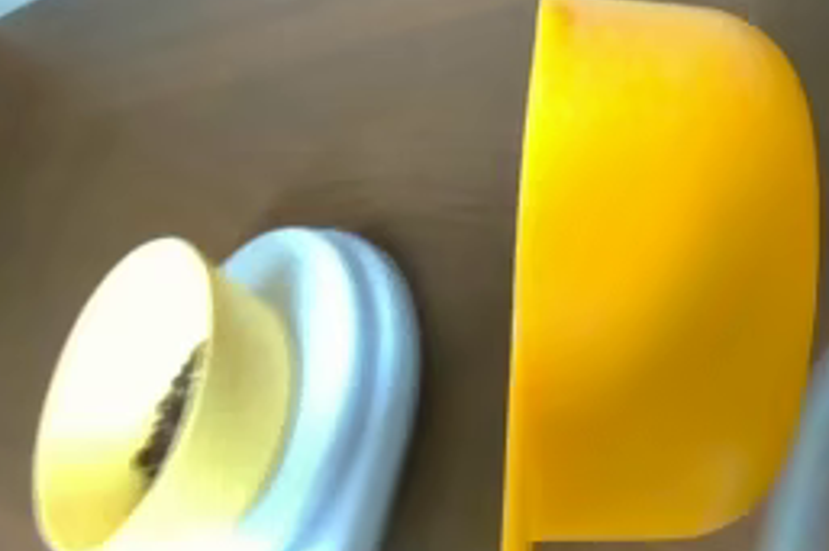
**Question:** How long does the yellow scoop located at (666, 249) measure from end to end in centimeters?
**Answer:** Approx. 5.6cm

**Question:** Please check if the yellow scoop located at (666, 249)'s width goes beyond 4cm. Write 1 for yes and 0 for no.
**Answer:** 0

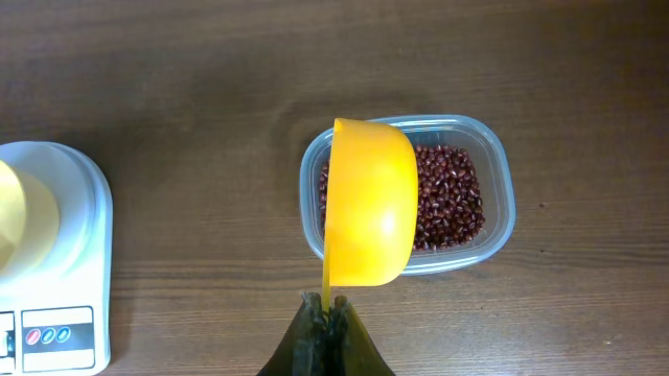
**Question:** How long does the scoop located at (372, 179) measure from end to end in centimeters?
**Answer:** Approx. 5.0cm

